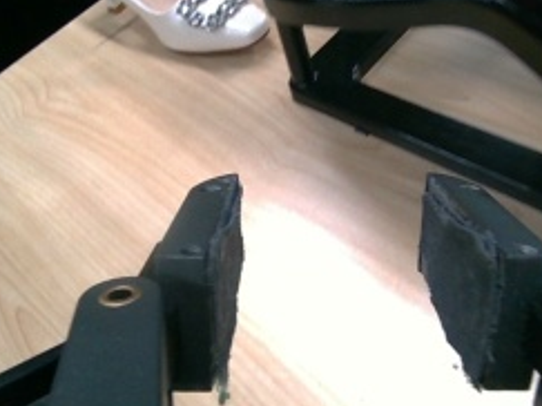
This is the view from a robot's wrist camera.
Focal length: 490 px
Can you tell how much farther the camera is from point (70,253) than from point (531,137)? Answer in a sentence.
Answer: The depth of point (70,253) exceeds that of point (531,137) by 50 mm.
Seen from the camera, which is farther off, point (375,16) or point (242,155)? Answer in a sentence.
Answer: Of point (375,16) and point (242,155), the one farther from the camera is point (242,155).
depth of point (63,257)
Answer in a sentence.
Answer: Point (63,257) appears at a camera distance of 328 mm.
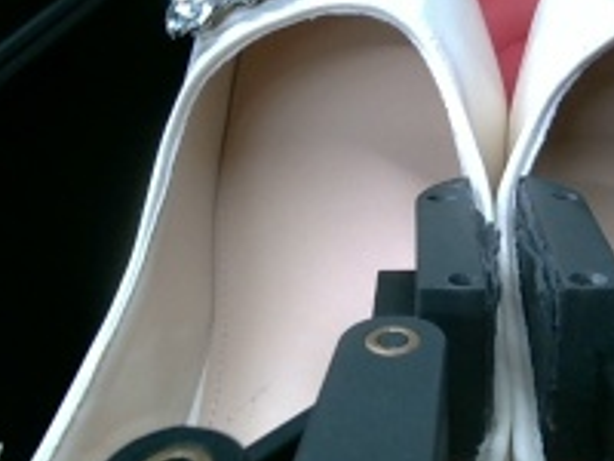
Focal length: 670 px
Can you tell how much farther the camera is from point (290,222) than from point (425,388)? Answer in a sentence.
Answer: The depth of point (290,222) exceeds that of point (425,388) by 110 mm.
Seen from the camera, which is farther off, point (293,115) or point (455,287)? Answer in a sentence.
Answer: Of point (293,115) and point (455,287), the one farther from the camera is point (293,115).
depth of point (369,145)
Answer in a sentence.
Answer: Point (369,145) appears at a camera distance of 167 mm.
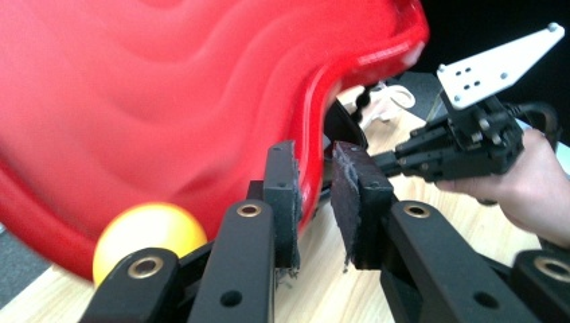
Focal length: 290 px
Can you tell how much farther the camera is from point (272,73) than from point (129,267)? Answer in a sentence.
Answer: The depth of point (272,73) exceeds that of point (129,267) by 107 mm.
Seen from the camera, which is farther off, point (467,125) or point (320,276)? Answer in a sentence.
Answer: Of point (467,125) and point (320,276), the one farther from the camera is point (320,276).
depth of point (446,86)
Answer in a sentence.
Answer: Point (446,86) appears at a camera distance of 231 mm.
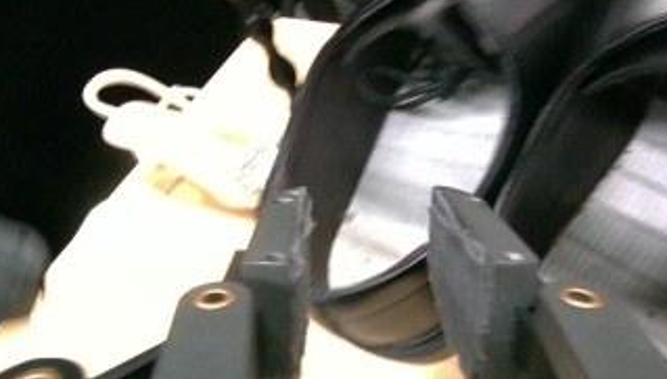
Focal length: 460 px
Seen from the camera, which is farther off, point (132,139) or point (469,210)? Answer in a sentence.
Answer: Of point (132,139) and point (469,210), the one farther from the camera is point (132,139).
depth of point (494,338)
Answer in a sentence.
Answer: Point (494,338) appears at a camera distance of 76 mm.
